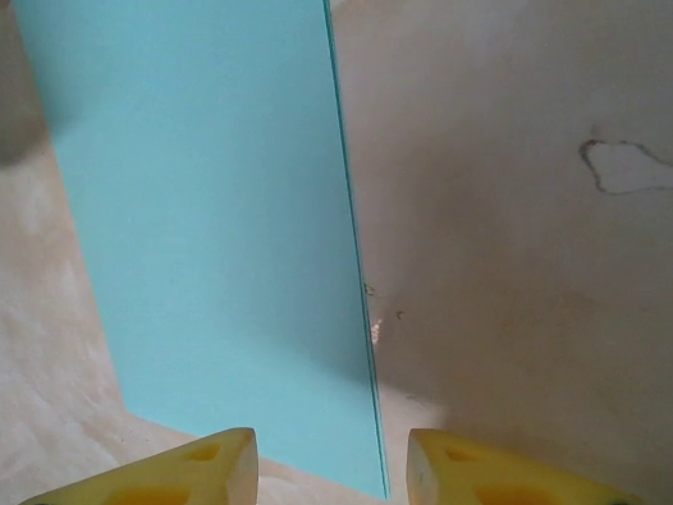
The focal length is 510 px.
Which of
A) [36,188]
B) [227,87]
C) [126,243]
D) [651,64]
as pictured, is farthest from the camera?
[36,188]

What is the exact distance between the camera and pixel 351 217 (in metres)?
0.094

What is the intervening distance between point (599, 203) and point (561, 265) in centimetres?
1.0

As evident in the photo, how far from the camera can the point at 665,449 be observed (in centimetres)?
7.3

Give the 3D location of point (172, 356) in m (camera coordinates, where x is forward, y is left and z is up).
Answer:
(0.141, 0.046, -0.029)

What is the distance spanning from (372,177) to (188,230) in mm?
54

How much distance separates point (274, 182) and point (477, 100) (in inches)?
1.71

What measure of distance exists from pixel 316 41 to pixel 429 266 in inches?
1.71

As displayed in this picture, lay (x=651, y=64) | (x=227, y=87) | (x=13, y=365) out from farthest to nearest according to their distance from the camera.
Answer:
1. (x=13, y=365)
2. (x=227, y=87)
3. (x=651, y=64)

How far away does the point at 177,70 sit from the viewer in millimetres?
109

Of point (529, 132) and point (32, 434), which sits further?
point (32, 434)

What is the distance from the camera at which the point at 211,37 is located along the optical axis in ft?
0.330

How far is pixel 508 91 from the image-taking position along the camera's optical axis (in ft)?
0.237

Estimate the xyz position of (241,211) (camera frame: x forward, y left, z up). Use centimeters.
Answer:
(10.9, 2.1, 0.9)

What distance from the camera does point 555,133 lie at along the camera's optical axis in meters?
0.070

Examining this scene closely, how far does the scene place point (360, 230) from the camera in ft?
0.306

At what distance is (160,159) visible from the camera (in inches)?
4.72

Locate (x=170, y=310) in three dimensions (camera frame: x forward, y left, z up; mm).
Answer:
(135, 45, -16)

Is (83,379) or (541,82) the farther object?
(83,379)

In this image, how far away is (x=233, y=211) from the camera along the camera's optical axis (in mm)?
111

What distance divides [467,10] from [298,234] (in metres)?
0.050

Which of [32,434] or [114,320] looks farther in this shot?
[32,434]

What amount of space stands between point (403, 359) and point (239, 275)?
4.3 cm
